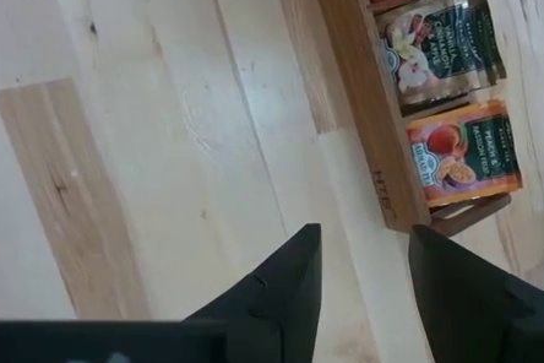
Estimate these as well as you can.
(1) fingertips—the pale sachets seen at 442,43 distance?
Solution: 19.5 centimetres
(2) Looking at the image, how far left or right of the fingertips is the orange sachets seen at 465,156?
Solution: 8.4 centimetres to the right
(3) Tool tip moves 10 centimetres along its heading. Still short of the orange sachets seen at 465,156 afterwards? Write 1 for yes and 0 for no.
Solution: 1
